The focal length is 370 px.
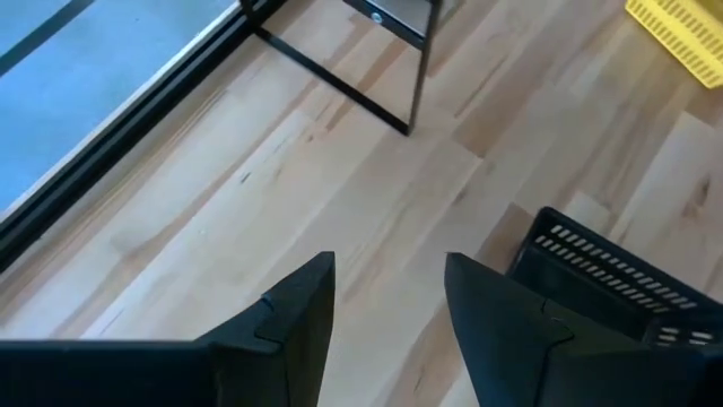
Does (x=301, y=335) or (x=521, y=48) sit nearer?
(x=301, y=335)

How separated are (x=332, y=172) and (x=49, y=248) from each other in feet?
0.865

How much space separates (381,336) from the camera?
0.307 meters

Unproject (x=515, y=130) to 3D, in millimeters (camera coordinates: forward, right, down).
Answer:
(361, 150, -75)

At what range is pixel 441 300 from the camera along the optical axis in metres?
0.315

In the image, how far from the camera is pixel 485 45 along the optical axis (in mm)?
389

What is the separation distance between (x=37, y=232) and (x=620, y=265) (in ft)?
1.626

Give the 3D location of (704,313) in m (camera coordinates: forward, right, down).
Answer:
(0.270, 0.254, 0.080)

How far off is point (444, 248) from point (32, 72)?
1.742 metres

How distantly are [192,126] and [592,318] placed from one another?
0.408 m

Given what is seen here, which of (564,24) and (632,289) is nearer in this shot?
(632,289)

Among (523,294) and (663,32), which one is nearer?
(523,294)

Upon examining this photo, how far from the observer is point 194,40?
0.377 m

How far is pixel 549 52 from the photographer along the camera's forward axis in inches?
15.25

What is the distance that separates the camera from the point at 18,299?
1.026ft

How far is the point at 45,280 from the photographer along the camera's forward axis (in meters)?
0.317

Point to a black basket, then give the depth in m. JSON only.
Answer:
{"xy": [610, 283], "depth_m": 0.306}

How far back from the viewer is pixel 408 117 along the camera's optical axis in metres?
0.364
